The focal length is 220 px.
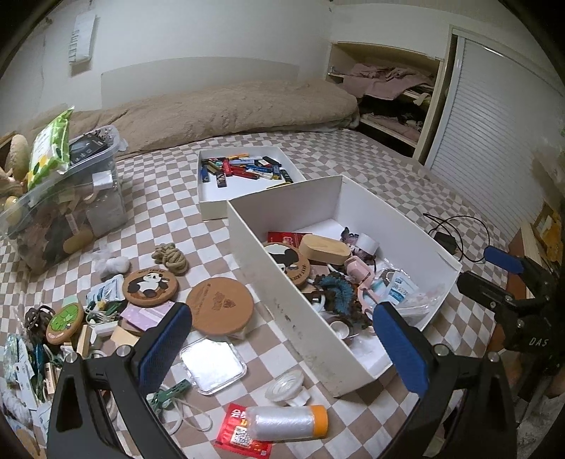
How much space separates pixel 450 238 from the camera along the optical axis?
45.2 centimetres

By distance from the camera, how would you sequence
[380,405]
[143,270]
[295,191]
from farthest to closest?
[295,191], [143,270], [380,405]

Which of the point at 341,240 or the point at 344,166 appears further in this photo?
the point at 344,166

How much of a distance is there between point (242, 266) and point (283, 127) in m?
0.816

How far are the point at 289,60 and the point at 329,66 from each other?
320mm

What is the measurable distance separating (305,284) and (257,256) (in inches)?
4.19

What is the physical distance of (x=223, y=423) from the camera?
18.3cm

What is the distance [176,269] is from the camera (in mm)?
333

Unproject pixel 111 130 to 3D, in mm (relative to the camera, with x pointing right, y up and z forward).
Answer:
(-413, 275, 357)

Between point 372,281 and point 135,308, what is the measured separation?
35.9 centimetres

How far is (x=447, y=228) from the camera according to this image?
0.533 metres

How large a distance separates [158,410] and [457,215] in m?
0.932

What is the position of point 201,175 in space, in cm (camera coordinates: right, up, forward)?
(-22.6, 19.2, 57.3)

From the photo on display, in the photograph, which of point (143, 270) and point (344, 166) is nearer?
point (143, 270)

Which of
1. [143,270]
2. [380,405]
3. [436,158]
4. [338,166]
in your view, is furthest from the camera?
[436,158]

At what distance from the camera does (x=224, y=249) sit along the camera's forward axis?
401mm

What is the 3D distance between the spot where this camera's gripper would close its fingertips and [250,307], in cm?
16.4

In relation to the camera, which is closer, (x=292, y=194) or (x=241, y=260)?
(x=241, y=260)

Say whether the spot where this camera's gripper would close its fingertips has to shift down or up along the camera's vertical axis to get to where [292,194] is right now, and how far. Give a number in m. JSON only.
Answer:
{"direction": "up", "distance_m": 0.124}

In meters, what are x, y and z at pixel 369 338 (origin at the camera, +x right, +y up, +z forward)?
(0.136, -0.146, 0.287)

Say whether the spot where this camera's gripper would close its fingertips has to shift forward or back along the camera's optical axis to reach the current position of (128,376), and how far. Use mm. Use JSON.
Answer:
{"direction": "back", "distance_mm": 81}

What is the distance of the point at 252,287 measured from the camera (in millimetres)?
343

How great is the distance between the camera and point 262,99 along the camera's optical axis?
826 millimetres

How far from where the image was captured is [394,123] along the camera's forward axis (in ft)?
3.288

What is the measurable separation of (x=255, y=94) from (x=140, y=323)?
3.252 feet

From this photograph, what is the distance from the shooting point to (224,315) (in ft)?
0.875

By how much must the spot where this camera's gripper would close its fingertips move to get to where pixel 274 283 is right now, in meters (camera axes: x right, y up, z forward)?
(-0.006, -0.013, 0.121)
